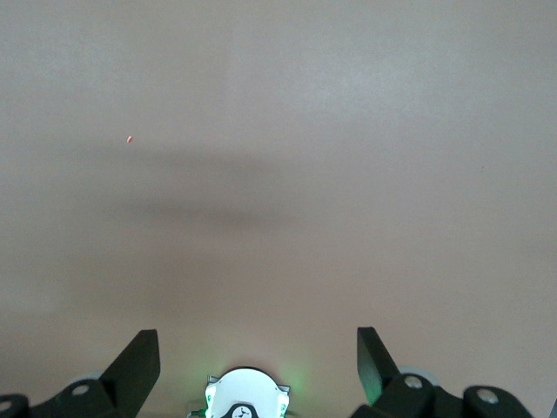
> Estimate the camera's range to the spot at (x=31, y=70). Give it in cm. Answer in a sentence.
The camera sees the spot at (x=31, y=70) at a depth of 59.6cm.
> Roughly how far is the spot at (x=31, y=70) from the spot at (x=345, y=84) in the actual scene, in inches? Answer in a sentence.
The straight-line distance between the spot at (x=31, y=70) and the spot at (x=345, y=84) is 21.9in.
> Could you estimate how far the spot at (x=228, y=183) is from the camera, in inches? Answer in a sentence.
The camera is separated from the spot at (x=228, y=183) by 25.2in.
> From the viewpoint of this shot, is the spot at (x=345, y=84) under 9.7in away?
No
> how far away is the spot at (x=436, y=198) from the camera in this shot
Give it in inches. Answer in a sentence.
Along the camera's viewing axis, the spot at (x=436, y=198) is 24.8in out.
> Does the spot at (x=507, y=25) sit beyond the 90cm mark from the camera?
No
